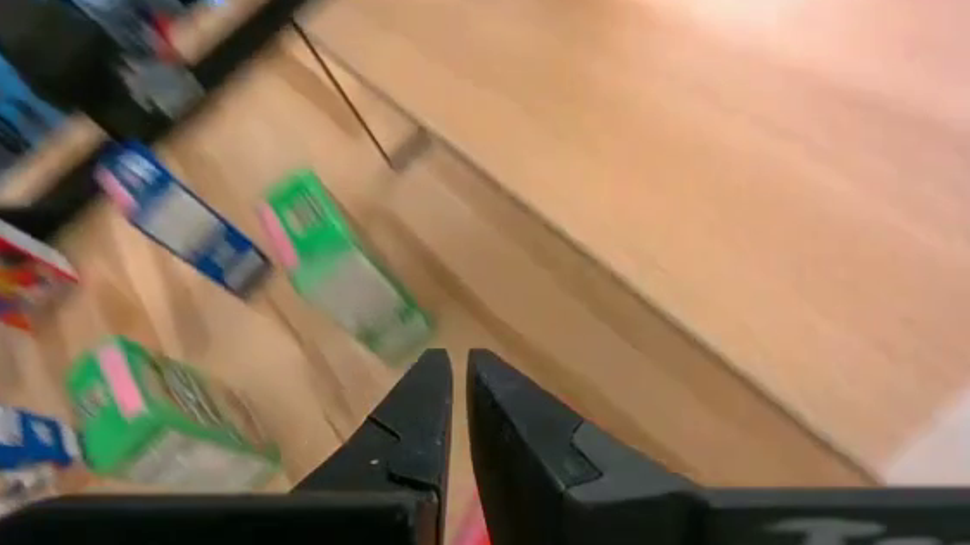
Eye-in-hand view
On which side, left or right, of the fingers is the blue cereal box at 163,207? left
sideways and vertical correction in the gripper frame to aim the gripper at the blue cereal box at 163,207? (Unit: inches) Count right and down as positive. -7.0, 1.2
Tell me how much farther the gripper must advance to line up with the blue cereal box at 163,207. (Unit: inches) 10.5
